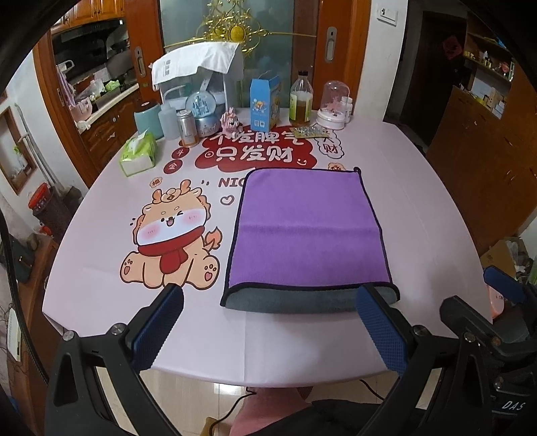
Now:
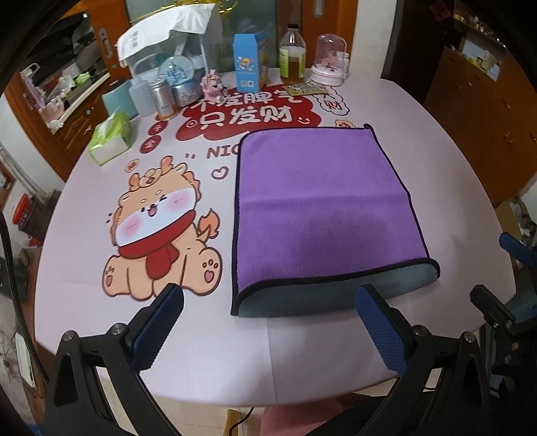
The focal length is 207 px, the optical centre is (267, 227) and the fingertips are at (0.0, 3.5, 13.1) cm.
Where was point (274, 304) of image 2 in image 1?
[253, 301]
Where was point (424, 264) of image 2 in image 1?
[386, 287]
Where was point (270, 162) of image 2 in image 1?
[267, 196]
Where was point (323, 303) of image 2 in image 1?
[292, 305]
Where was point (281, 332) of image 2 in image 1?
[256, 324]
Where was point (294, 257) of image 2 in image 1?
[275, 269]
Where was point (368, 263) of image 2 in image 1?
[335, 280]
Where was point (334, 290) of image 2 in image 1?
[303, 297]
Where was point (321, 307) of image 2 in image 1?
[290, 308]
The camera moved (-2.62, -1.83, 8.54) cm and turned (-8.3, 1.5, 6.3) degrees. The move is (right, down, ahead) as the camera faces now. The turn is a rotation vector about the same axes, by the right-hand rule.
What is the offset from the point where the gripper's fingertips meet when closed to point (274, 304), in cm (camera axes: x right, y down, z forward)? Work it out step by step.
Match in image 1: (253, 301)
Lens distortion: small
With the camera's turn undone = (253, 301) rotated by (8.3, -1.5, -6.3) degrees = (255, 270)
Disparity in y = 270 - 304 = -34 px
Pixels from centre = 270 - 227 = 43 px
Depth = (focal length * move down - pixels from centre * move ahead) / disparity = (207 * (-1.83) - 43 * 8.54) / (-34) = (-378.81 - 367.22) / (-34) = -746.03 / (-34) = 21.9 cm
Right of the camera ≈ 0.8 cm
Down from the camera ≈ 8.6 cm
From the fingertips = (right, down, depth) - fingertips = (0.8, 8.6, 21.9) - (0.0, 3.5, 13.1) = (0.8, 5.1, 8.8) cm
Is that point where the fingertips would close? no
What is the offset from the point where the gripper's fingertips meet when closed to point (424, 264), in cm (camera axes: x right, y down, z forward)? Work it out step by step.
Match in image 1: (386, 287)
Lens distortion: too large to triangulate
Depth ≈ 23.1 cm
Right of the camera ≈ 22.7 cm
Down from the camera ≈ 5.3 cm
From the fingertips = (right, down, depth) - fingertips = (22.7, 5.3, 23.1) - (0.0, 3.5, 13.1) = (22.7, 1.8, 10.0) cm
Is that point where the fingertips would close? no
